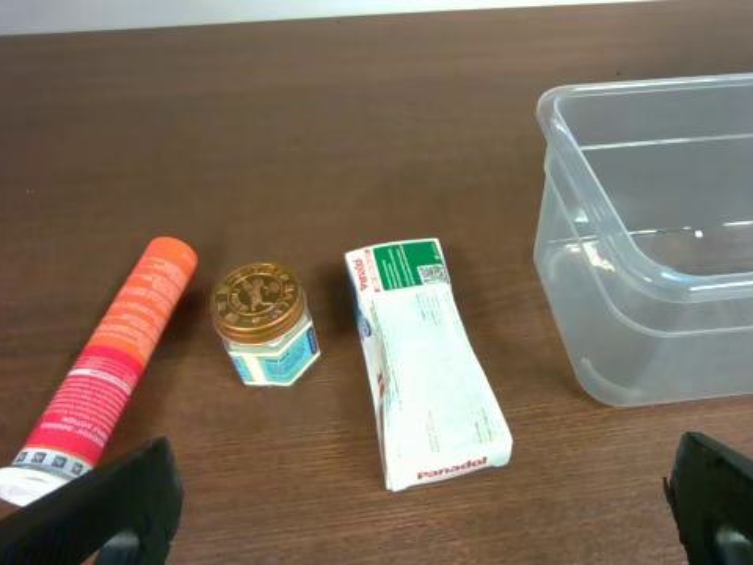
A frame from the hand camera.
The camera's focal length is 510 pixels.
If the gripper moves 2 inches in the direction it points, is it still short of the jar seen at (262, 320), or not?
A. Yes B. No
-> A
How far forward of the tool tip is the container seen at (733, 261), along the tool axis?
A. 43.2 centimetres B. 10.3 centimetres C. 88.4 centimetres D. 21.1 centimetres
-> D
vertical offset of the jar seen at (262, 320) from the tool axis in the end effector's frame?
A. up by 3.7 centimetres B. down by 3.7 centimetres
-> B
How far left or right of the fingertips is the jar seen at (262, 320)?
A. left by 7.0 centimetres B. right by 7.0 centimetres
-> A
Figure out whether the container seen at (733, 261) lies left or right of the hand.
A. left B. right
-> B
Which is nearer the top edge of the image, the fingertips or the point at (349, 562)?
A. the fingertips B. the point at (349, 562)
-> A
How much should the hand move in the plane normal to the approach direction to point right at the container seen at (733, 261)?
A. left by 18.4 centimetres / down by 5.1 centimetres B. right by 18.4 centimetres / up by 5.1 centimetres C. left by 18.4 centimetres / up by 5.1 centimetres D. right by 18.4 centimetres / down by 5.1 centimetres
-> D
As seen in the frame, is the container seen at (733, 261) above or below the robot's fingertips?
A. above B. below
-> A
